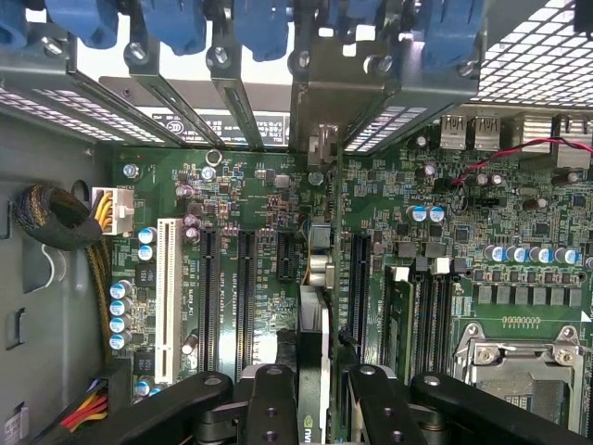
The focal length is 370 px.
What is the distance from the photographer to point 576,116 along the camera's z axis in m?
0.170

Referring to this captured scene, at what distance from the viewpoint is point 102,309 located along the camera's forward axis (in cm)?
19.7

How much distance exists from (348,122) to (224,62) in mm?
58

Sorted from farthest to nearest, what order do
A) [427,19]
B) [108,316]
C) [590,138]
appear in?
[108,316]
[590,138]
[427,19]

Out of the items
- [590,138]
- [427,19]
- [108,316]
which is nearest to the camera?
[427,19]

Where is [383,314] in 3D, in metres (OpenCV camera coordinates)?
(0.049, 0.049, 0.203)

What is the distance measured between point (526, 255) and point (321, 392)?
148 millimetres

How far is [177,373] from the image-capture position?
0.647ft

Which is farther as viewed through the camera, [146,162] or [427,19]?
[146,162]

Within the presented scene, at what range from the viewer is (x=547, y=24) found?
0.314ft

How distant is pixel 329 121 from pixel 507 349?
16.8 cm

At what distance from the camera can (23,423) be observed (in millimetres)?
147

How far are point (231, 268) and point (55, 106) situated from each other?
11.2cm

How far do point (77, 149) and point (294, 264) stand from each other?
0.123 meters

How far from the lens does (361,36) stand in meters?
0.090

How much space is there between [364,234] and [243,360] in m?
0.097

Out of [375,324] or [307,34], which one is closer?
[307,34]

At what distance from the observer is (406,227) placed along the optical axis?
0.202 meters

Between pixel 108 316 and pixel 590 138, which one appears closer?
pixel 590 138

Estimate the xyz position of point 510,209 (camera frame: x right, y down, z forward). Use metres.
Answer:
(0.121, -0.009, 0.204)

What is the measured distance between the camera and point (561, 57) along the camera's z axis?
115mm

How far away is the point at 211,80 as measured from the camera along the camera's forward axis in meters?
0.095

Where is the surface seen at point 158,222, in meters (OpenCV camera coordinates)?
(-0.071, -0.002, 0.188)
